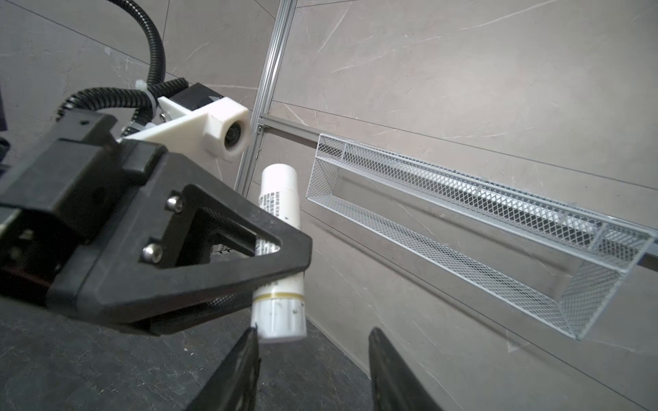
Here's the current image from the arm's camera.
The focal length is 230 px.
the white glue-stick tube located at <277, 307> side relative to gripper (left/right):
left
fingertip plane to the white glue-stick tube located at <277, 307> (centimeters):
0.9
